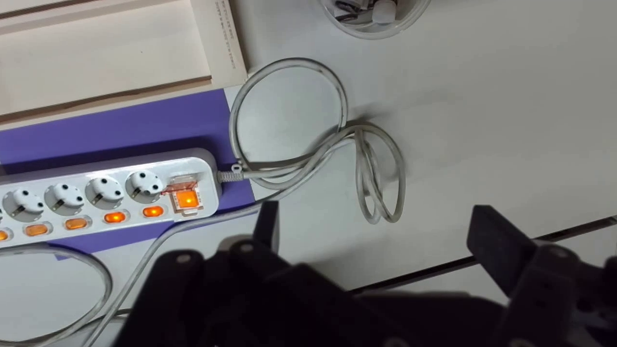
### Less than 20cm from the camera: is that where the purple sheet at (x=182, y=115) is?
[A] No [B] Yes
[A]

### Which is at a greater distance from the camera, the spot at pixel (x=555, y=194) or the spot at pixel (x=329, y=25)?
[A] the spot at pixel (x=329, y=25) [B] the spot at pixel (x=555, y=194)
[B]

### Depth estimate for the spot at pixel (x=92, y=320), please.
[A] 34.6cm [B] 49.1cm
[B]

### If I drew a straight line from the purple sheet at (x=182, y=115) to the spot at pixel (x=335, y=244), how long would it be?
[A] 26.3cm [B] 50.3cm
[A]

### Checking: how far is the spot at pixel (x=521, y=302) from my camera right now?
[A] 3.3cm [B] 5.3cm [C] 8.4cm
[C]

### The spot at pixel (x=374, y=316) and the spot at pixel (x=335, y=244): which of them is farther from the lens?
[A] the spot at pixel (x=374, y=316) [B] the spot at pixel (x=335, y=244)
[B]

